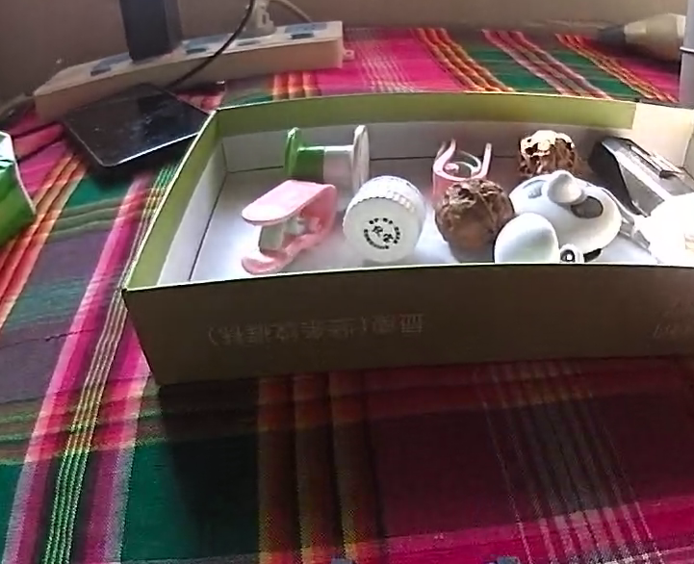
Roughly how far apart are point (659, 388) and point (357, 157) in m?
0.14

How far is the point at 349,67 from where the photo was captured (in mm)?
447

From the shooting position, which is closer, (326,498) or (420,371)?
(326,498)

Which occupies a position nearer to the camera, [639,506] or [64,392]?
[639,506]

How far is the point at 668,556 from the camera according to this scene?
116 millimetres

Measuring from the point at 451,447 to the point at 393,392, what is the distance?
0.97 inches

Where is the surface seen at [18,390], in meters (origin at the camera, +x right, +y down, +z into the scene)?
(-0.116, 0.031, 0.183)

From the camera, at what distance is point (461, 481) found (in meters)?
0.14

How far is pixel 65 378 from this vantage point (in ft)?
0.61

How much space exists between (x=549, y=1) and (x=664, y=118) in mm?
379

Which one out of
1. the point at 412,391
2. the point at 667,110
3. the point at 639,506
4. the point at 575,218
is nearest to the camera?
the point at 639,506

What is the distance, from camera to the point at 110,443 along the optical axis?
16.0 centimetres

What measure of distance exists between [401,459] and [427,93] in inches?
7.15

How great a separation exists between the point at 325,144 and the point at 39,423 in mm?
176

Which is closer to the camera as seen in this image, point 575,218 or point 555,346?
point 555,346

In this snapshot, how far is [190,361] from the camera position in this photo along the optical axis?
0.548ft

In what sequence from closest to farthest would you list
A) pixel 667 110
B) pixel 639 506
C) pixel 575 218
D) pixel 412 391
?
pixel 639 506, pixel 412 391, pixel 575 218, pixel 667 110

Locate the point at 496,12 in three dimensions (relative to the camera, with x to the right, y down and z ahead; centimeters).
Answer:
(14.5, -29.7, 57.8)

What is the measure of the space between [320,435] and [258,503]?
2.6cm

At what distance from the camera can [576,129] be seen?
27.4 centimetres

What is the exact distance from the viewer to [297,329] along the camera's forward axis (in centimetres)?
16.1

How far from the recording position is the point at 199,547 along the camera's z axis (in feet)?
0.43

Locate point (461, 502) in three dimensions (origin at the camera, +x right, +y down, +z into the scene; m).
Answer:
(0.028, 0.053, 0.135)
